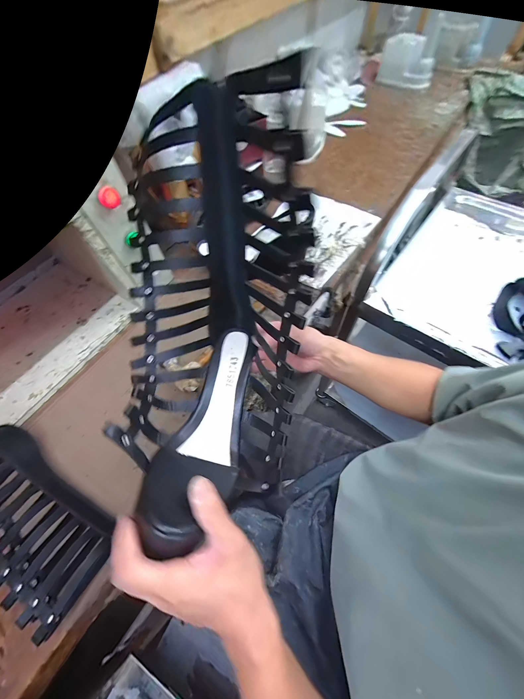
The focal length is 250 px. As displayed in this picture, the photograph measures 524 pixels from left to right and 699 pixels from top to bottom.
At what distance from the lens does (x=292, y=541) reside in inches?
15.58

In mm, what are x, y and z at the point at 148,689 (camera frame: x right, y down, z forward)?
(-206, 613, 452)

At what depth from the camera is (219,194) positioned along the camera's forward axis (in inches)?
9.72

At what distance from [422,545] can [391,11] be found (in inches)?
97.18

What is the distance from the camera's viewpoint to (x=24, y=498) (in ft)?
1.287

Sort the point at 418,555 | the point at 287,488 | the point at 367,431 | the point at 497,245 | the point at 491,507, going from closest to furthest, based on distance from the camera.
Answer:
the point at 491,507 → the point at 418,555 → the point at 287,488 → the point at 497,245 → the point at 367,431

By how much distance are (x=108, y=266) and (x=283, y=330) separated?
0.371 metres

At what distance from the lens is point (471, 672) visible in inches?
6.20

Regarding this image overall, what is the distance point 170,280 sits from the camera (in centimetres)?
28.7

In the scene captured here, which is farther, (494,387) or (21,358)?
(21,358)

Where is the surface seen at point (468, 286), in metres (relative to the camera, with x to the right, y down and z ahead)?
(0.480, -0.147, 0.582)

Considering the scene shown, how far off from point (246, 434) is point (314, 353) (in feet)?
0.484

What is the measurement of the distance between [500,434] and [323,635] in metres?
0.347

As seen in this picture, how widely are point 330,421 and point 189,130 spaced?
105.0cm

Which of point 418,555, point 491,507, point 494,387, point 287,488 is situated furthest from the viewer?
point 287,488

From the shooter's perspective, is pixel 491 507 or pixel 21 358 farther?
pixel 21 358

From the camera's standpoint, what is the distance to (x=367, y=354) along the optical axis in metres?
0.383

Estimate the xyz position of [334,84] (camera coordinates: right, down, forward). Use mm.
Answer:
(311, -1142, 1078)

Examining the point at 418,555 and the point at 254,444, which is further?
the point at 254,444

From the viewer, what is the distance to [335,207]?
2.101 feet

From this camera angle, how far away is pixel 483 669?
0.153m

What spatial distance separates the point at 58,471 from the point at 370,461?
0.486 m

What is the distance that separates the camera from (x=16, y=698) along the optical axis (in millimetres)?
292
